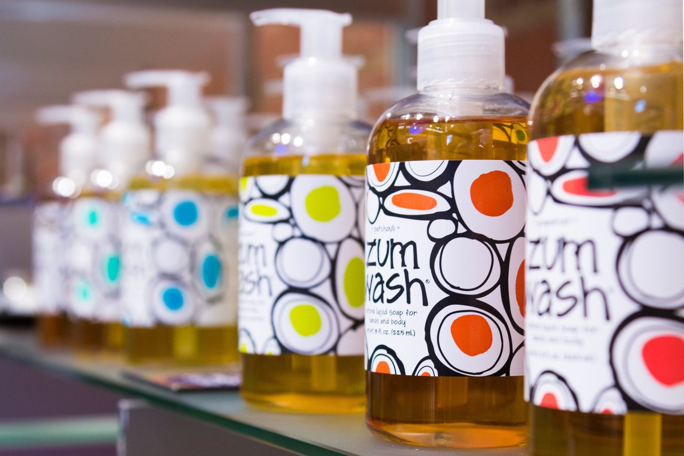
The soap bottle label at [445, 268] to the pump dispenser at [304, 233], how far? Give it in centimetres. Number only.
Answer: 10.3
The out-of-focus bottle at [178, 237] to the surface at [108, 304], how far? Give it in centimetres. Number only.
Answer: 12.6
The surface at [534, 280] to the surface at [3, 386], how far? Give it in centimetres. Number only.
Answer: 64.0
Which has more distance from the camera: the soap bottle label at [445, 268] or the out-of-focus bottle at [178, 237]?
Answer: out-of-focus bottle
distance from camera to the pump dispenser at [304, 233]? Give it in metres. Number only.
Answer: 0.612
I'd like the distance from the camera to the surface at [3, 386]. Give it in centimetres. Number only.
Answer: 103.4
